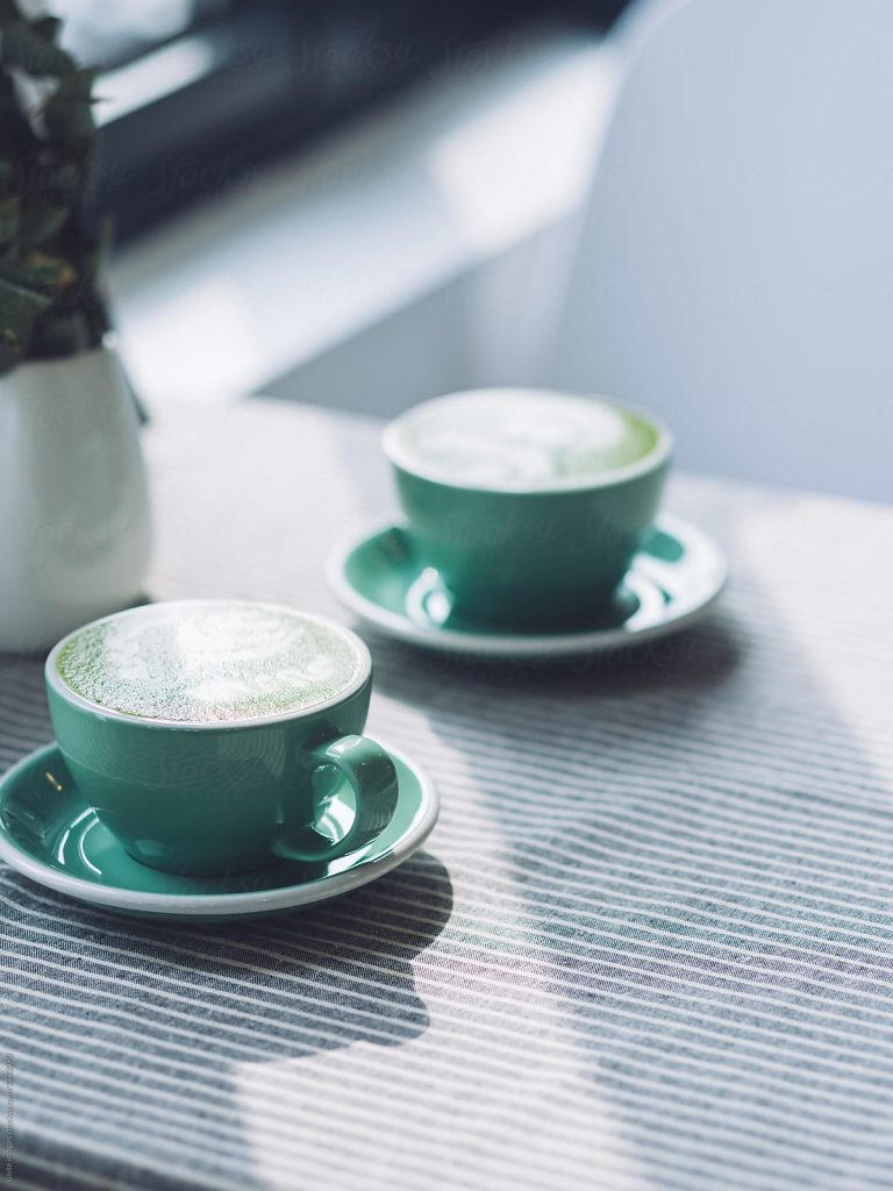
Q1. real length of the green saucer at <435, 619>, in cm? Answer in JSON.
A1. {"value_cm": 15.3}

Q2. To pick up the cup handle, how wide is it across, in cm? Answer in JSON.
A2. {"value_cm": 2.7}

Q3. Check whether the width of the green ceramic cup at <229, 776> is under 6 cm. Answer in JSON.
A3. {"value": false}

